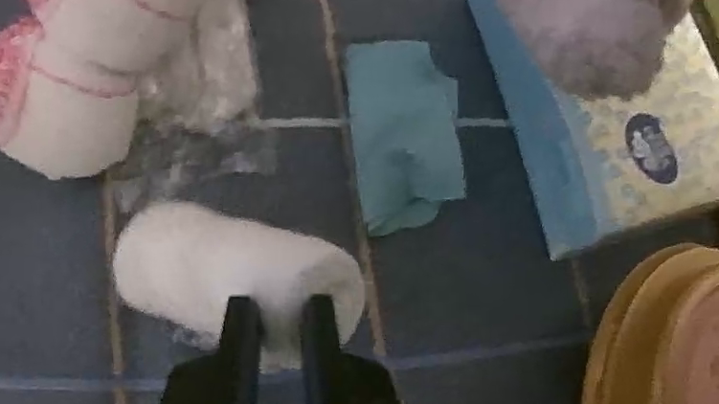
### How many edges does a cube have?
Twelve

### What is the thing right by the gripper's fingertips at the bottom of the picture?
It is a soft-looking white roll, like rolled-up cloth or padding.

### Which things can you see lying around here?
A rolled bundle, a flat thin sheet, a patterned box, round-rimmed items, clear plastic and bundles with pink trim

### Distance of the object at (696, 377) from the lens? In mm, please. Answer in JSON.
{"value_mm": 151}

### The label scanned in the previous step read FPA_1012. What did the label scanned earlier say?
FPA_1012

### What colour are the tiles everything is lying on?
Dark blue-grey

